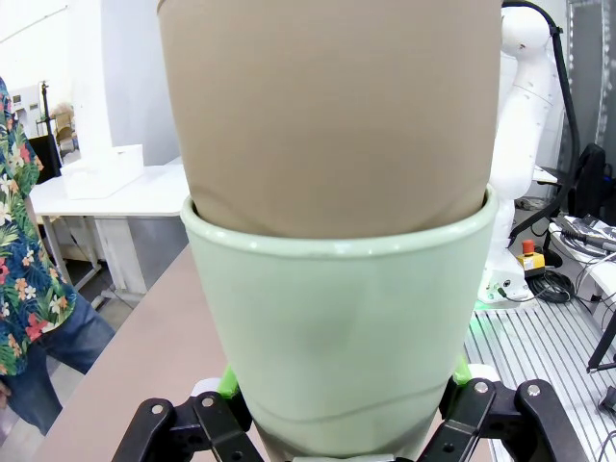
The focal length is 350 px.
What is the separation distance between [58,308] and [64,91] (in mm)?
2706

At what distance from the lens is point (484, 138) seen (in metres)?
0.061

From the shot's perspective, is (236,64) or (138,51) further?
(138,51)

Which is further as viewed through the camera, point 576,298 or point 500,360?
point 576,298

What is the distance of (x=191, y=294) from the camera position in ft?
2.193

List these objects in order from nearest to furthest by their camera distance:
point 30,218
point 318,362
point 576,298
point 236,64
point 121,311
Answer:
point 236,64 < point 318,362 < point 30,218 < point 576,298 < point 121,311

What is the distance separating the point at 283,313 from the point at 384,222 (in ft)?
0.087

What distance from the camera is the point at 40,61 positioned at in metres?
2.192

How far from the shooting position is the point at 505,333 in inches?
28.19

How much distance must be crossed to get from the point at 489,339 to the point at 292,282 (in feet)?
2.614

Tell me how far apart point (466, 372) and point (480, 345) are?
27.79 inches

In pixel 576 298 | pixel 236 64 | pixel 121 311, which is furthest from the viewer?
pixel 121 311

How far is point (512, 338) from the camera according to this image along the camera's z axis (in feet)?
2.290

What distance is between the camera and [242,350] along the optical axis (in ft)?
0.267

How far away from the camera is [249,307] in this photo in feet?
0.233

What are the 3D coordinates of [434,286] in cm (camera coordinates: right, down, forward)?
(2.5, 1.0, 6.6)

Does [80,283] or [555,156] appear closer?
[80,283]

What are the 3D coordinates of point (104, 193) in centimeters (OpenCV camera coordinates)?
(-82.2, -17.6, 123.2)

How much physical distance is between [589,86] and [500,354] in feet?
12.286

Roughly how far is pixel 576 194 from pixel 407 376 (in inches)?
109.74

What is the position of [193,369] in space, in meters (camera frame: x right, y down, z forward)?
(-0.176, 0.201, 0.490)

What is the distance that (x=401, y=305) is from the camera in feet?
0.218

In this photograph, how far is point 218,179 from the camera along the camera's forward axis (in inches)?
2.57
